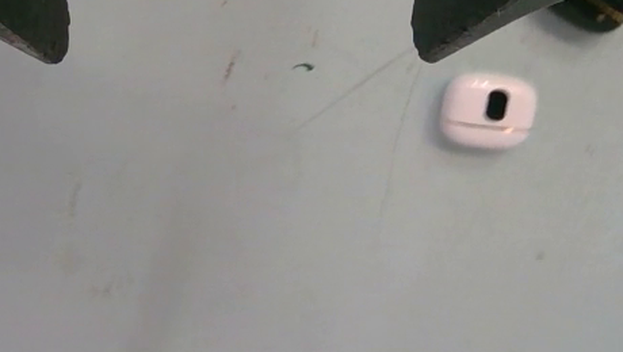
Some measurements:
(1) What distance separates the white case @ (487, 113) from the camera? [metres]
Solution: 0.351
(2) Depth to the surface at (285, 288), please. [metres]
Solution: 0.416
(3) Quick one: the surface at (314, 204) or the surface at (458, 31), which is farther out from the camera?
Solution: surface at (314, 204)
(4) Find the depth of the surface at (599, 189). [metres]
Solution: 0.398
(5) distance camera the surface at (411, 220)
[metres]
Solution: 0.401
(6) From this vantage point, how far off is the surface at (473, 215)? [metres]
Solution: 0.401
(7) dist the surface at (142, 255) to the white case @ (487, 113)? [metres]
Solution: 0.243
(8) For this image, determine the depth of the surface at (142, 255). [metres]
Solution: 0.401
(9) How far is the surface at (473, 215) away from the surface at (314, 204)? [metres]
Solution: 0.104
